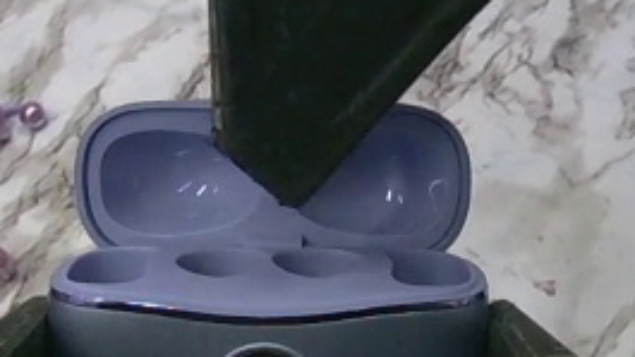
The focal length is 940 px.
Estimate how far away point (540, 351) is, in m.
0.122
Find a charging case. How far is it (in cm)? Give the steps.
Pixel: (240, 334)
Edges: (51, 288), (485, 288)
Span in pixels = 485 - 51 = 434 px
True span ≈ 6.1 cm
Depth = focal length · true span / span in pixels = 940 · 6.1 / 434 = 13.2 cm
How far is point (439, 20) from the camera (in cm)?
11.1
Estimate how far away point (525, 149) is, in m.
0.388
